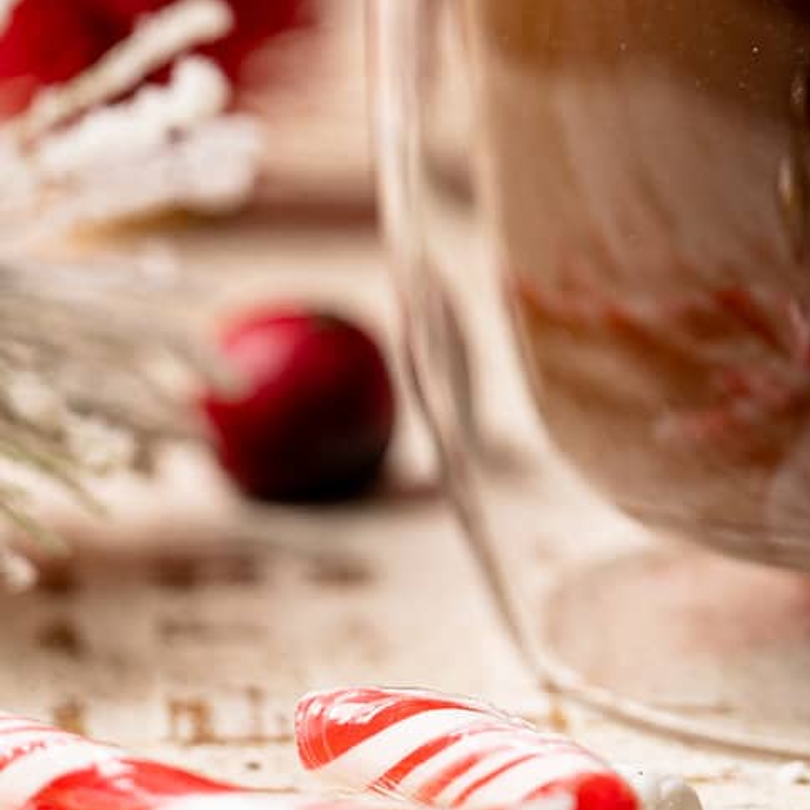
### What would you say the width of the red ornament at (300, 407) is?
Maybe 0.016 meters.

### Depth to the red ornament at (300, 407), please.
It's 0.459 meters away.

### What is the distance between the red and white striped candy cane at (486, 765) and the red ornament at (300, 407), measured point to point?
The distance is about 0.089 meters.

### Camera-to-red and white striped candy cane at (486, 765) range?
0.374 meters.

